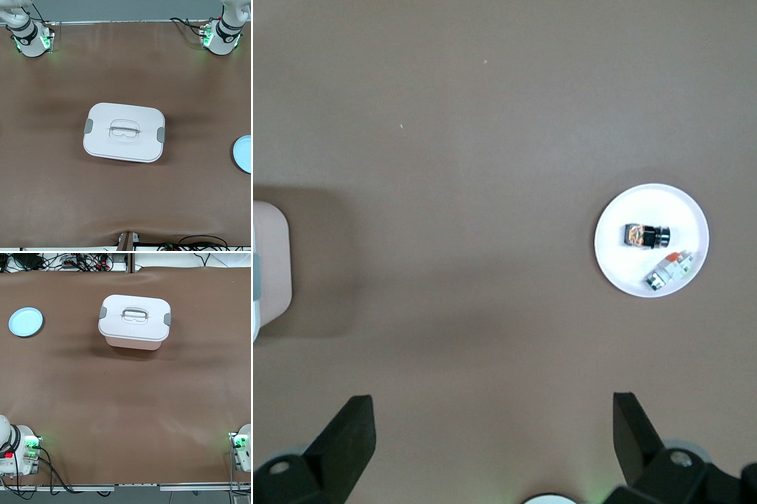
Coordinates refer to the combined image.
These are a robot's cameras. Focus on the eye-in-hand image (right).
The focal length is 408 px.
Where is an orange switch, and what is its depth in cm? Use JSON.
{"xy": [672, 269], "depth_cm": 64.7}
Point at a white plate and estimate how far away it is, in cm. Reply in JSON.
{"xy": [617, 252], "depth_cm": 67.2}
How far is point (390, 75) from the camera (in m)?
0.641
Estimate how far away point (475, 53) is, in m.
0.636
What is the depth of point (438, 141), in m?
0.654
